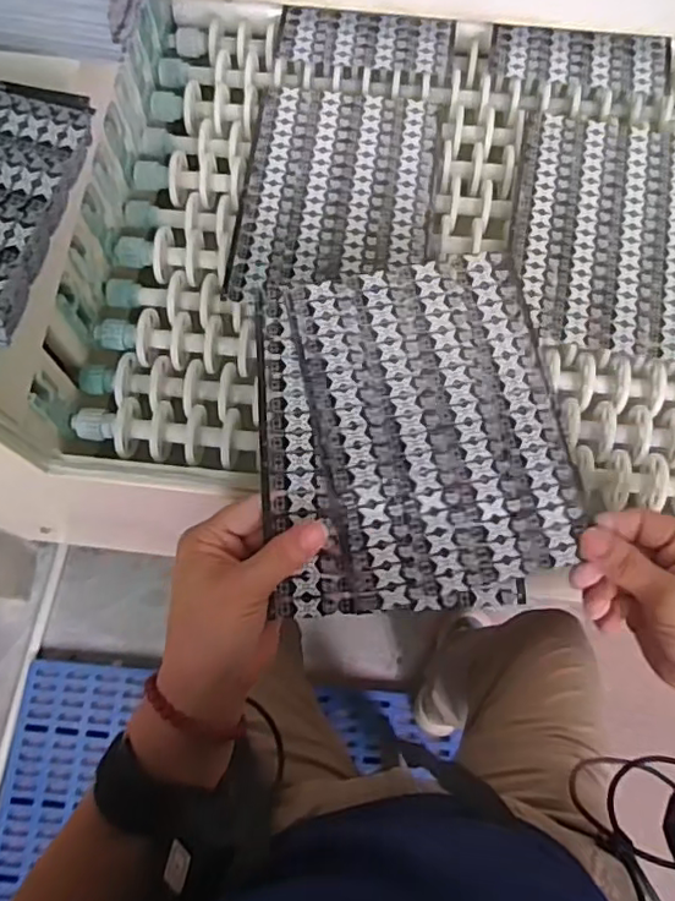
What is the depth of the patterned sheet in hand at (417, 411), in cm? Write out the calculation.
Opposite edges: (411, 266), (475, 600)
Physical span ≈ 19.8 cm
Span in pixels = √((475 - 411)² + (600 - 266)²) = 340 px
Focal length ≈ 690 px
Depth = focal length · physical span / span in pixels = 690 · 19.8 / 340 = 40.2 cm
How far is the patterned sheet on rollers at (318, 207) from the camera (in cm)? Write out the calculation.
Opposite edges: (240, 196), (433, 196)
Physical span ≈ 14.3 cm
Span in pixels = 433 - 240 = 193 px
Depth = focal length · physical span / span in pixels = 690 · 14.3 / 193 = 51.1 cm
